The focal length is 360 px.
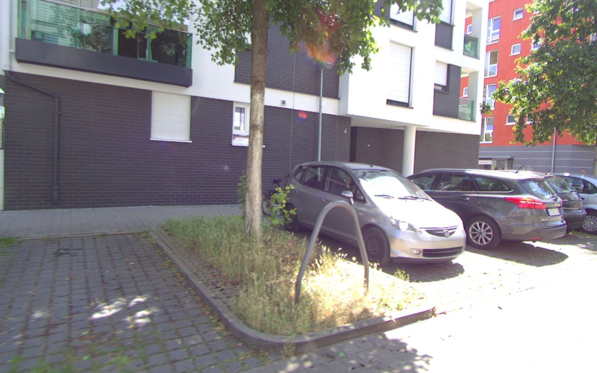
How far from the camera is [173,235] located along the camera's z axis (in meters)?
6.21

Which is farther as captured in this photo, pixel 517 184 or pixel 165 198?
pixel 165 198

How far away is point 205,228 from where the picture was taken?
19.8ft

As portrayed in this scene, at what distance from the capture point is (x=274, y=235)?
5789 mm

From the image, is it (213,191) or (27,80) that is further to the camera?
(213,191)

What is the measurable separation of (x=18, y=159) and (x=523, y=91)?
14.9 metres

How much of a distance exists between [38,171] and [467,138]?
56.1 ft

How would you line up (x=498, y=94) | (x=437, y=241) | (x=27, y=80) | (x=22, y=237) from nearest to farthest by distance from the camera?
1. (x=437, y=241)
2. (x=22, y=237)
3. (x=27, y=80)
4. (x=498, y=94)

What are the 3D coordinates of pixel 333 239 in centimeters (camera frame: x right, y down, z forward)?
(66, 98, 699)

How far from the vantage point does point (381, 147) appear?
1659 centimetres

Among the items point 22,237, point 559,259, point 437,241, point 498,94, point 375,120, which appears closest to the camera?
point 437,241

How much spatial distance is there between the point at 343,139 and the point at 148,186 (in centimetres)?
696

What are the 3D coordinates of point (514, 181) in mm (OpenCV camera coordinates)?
(4074, -85, 6969)

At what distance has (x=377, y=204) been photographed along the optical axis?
5.55 metres

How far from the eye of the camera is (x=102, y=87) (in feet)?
28.7

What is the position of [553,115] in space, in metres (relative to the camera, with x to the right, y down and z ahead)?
(8.83, -2.38, 12.78)

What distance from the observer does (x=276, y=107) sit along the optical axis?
1155 cm

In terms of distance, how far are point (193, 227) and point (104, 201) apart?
408cm

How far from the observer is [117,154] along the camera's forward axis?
9073mm

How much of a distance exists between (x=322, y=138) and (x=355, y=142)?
390 cm

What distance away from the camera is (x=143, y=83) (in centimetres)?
923

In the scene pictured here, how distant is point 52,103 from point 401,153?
12428mm

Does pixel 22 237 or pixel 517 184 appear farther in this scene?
pixel 517 184
